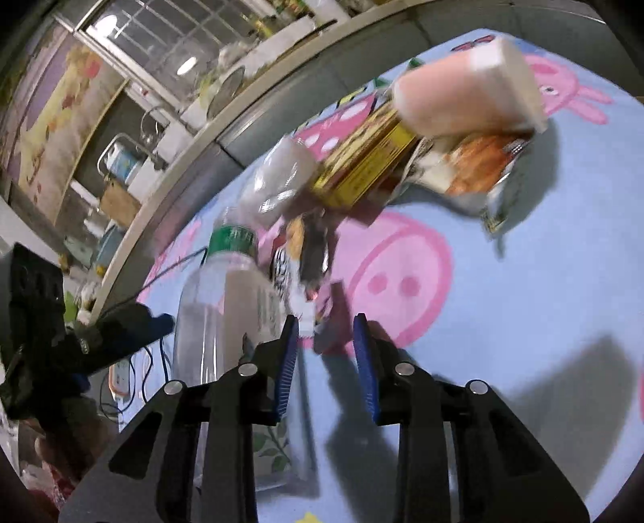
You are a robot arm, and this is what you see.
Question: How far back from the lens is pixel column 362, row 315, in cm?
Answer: Its depth is about 11.7 centimetres.

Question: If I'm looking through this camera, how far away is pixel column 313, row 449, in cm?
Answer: The camera is 10.9 centimetres from pixel column 313, row 449.

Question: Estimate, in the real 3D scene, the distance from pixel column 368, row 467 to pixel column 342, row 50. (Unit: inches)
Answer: Best guess: 32.7 inches.

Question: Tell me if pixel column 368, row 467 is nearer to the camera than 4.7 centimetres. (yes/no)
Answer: no

